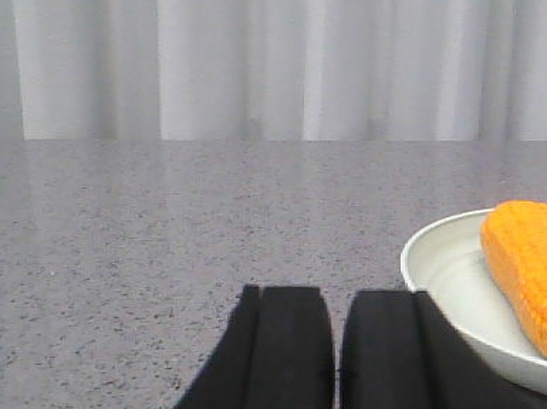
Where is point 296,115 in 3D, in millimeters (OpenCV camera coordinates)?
(24, -93, 725)

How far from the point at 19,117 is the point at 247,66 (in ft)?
0.769

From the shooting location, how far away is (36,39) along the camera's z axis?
0.692 metres

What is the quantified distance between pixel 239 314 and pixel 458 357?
0.034m

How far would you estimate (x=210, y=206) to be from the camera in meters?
0.534

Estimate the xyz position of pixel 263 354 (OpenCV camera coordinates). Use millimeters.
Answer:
(-1, 20, 96)

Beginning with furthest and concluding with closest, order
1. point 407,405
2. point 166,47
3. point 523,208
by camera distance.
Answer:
point 166,47 > point 523,208 > point 407,405

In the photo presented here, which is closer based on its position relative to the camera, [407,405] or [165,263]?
[407,405]

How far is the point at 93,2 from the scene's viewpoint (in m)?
0.699

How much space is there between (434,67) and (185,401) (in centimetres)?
66.7

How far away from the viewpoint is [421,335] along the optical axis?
10.0cm

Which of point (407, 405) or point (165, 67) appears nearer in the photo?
point (407, 405)

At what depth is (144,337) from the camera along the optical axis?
0.349m

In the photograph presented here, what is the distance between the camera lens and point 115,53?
2.361ft

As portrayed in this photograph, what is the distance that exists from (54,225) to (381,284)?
0.240 metres

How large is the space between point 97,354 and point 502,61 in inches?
21.65

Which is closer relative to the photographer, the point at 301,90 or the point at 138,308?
the point at 138,308

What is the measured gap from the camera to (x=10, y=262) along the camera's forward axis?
1.449 feet

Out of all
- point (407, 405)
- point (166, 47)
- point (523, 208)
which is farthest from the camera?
point (166, 47)

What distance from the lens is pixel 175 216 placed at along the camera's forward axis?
1.690 ft

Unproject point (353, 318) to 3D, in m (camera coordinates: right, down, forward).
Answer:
(0.012, 0.018, 0.107)

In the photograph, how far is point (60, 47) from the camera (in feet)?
2.306

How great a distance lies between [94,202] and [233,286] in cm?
19.5
